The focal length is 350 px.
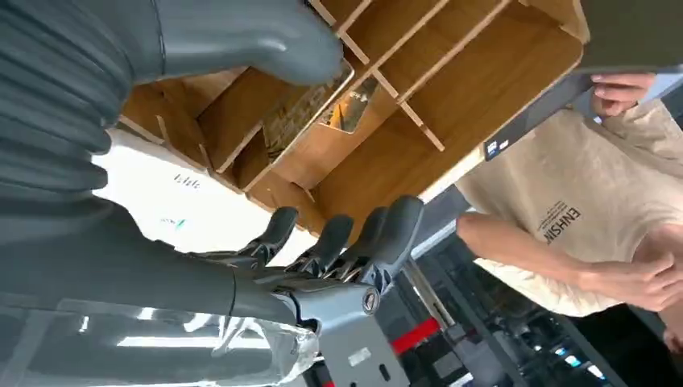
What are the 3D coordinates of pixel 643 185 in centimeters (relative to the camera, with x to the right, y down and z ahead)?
(54.8, -1.9, 62.6)

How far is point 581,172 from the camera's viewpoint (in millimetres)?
669

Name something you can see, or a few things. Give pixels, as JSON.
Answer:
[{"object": "card", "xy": [304, 108]}]

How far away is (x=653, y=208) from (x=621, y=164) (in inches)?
3.68

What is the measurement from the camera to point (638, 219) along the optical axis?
0.624 meters

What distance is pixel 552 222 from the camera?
697 millimetres

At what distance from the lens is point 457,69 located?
296 mm

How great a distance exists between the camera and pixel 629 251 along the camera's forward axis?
24.89 inches

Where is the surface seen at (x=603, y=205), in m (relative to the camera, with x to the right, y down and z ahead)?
(0.492, 0.017, 0.649)

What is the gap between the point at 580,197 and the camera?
669 millimetres

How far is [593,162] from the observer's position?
663 millimetres

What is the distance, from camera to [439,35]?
242 millimetres
